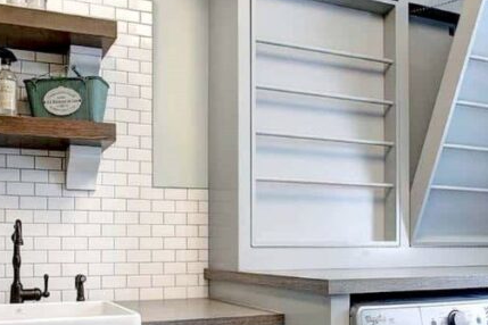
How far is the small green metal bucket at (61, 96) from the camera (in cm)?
212.3
